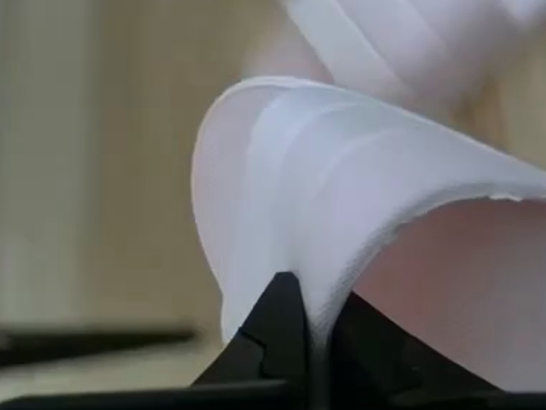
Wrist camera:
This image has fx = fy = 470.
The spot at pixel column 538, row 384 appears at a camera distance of 5 inches.
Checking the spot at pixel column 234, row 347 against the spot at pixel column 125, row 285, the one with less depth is the spot at pixel column 234, row 347.
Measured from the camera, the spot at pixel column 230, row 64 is 12 inches away.
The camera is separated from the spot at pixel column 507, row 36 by 9 inches.
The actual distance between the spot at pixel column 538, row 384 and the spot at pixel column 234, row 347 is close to 4 inches.
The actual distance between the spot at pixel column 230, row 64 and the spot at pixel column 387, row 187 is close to 9 inches.
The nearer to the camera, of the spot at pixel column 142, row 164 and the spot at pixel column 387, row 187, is the spot at pixel column 387, row 187.
